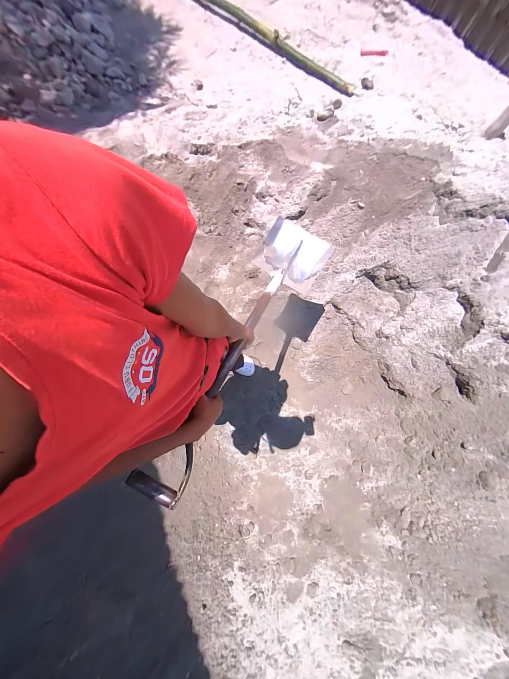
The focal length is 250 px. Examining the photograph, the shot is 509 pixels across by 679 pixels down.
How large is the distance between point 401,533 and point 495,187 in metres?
1.637

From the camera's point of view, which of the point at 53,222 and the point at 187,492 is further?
the point at 187,492

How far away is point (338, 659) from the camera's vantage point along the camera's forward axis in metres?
1.164

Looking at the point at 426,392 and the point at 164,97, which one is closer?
the point at 426,392

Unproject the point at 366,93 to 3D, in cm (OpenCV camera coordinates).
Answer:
(83.0, -182.3, 184.7)

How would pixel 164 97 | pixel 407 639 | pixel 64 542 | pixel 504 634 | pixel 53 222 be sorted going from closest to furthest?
pixel 53 222 < pixel 64 542 < pixel 504 634 < pixel 407 639 < pixel 164 97

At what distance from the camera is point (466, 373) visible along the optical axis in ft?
3.911

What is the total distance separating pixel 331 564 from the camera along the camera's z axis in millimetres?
1284

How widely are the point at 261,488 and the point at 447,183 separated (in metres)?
1.716

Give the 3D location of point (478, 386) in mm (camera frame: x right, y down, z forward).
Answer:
(1039, 216, 1154)

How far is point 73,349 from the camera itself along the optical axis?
0.526 ft

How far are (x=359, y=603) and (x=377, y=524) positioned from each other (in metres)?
0.374

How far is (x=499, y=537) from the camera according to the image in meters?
1.102

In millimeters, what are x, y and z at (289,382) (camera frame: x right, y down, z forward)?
(201, 242, 1417)

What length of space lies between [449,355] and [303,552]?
1239 millimetres

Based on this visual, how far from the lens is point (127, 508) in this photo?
42.44 inches

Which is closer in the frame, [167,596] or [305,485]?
[167,596]

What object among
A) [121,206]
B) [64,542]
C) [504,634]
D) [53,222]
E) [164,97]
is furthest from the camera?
[164,97]

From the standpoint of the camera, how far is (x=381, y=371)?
4.576ft

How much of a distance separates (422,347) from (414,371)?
0.433ft

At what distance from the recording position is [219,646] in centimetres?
111.9

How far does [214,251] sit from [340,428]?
1.264 metres

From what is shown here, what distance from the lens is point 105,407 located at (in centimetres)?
20.2
